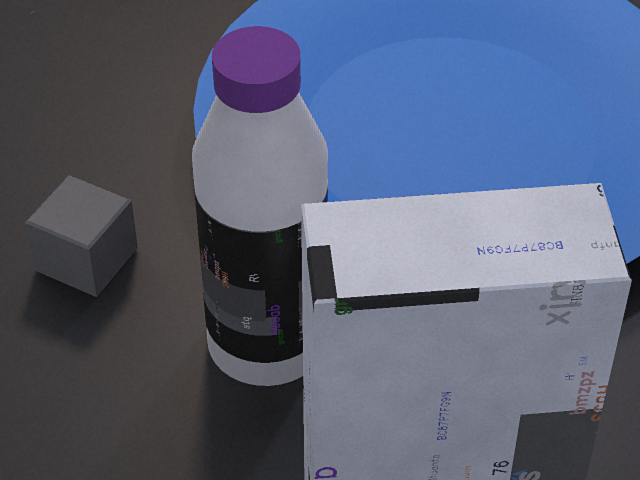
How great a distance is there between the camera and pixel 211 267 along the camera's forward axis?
57.5 cm

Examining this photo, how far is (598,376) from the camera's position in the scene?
0.46m

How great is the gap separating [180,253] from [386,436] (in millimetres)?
213

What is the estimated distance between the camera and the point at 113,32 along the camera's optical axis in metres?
0.76

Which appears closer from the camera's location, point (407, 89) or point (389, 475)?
point (389, 475)

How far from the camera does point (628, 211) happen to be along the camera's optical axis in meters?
0.66

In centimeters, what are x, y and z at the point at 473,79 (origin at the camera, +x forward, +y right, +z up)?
(73.2, 7.3, 7.7)

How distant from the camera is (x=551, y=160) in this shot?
69.5 cm

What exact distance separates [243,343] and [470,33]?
0.774 ft

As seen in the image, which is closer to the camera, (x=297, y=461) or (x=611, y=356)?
(x=611, y=356)

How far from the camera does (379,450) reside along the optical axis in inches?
18.82

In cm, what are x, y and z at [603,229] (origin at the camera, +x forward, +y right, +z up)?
(44.1, 8.1, 0.3)

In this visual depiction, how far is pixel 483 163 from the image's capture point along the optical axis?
69.4cm

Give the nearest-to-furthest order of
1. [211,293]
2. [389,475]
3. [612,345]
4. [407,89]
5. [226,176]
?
1. [612,345]
2. [389,475]
3. [226,176]
4. [211,293]
5. [407,89]

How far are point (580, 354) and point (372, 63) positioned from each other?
0.32 meters

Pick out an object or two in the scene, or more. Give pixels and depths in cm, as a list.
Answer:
- cube [82, 235]: 62.6 cm

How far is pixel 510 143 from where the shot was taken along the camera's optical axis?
0.70 metres

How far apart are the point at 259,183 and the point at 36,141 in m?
0.21
